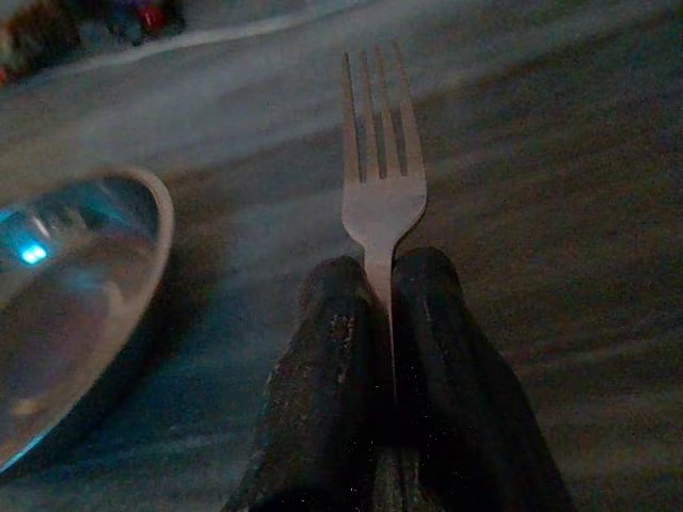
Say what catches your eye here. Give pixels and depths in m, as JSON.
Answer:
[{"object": "fork", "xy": [385, 205], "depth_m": 0.121}]

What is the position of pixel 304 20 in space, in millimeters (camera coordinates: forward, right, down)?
(316, -28, -169)

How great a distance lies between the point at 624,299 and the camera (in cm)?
10.8

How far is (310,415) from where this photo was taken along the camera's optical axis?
2.23 inches

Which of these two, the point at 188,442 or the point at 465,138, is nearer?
the point at 188,442

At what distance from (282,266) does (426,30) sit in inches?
6.76

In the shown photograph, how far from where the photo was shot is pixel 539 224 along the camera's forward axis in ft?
0.43

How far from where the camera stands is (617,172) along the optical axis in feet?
0.44

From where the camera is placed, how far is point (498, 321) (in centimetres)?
11.6

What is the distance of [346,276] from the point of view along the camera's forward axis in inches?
3.35

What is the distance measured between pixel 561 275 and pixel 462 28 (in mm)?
172

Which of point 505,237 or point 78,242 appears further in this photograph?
point 78,242

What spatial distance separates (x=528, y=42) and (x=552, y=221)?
4.62 inches

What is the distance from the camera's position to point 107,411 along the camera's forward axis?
0.457ft

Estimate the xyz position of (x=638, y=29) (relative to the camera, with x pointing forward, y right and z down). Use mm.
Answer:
(176, 121, -91)

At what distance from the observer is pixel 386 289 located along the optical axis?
4.00 inches

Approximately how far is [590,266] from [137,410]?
14.5 centimetres

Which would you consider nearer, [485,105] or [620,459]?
[620,459]
